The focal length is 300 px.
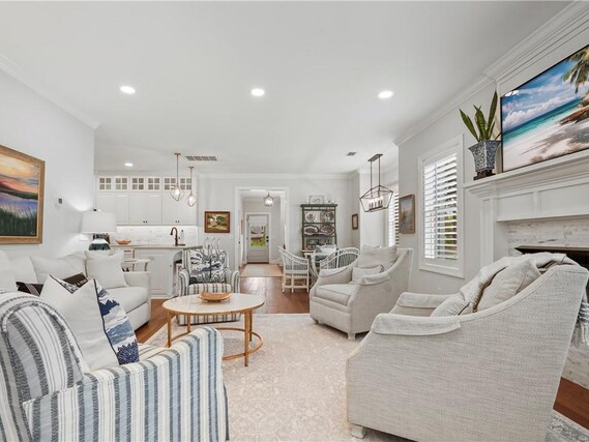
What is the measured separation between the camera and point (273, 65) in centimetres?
270

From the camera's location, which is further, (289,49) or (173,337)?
(173,337)

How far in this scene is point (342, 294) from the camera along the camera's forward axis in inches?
128

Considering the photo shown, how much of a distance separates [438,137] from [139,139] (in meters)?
4.30

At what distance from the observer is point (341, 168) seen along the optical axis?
22.5ft

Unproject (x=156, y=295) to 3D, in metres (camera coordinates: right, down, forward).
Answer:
(-2.42, 1.30, 5.21)

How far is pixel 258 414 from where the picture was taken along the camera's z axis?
183 centimetres

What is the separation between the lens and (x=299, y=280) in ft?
21.2

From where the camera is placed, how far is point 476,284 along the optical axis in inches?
65.2

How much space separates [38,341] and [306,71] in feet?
9.05

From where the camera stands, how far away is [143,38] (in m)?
2.28

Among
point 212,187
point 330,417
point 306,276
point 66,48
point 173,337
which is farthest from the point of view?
point 212,187

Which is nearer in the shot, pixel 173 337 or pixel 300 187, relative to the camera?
pixel 173 337

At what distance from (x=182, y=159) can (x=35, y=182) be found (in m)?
3.11

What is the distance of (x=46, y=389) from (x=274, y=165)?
589 cm

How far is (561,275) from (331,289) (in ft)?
7.51

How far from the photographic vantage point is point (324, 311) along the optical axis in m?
3.41

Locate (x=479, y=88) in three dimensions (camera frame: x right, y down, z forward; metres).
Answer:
(1.82, -1.31, 3.09)

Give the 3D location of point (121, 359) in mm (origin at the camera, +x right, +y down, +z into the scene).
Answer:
(-656, 525, 1120)

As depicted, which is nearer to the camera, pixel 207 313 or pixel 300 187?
pixel 207 313

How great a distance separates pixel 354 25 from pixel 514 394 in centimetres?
238

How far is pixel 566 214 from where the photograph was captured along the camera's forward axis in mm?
2125

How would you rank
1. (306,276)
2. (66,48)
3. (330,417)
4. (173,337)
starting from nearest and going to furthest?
1. (330,417)
2. (66,48)
3. (173,337)
4. (306,276)
